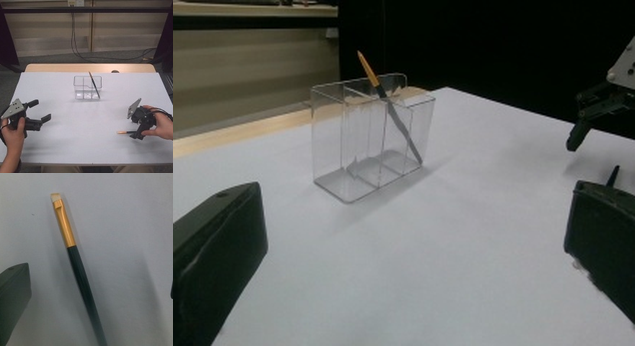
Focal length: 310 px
The surface at x=175, y=173 — depth?
Options: 67.2 cm | 30.7 cm
30.7 cm
From the camera, how far is the holder @ x=389, y=109?
Options: 28.5 cm | 16.9 cm | 6.0 cm | 10.1 cm
28.5 cm
Can you tell how far the surface at x=343, y=74 is from the camera?
Options: 68.1 cm | 147.8 cm | 14.5 cm | 31.4 cm
147.8 cm
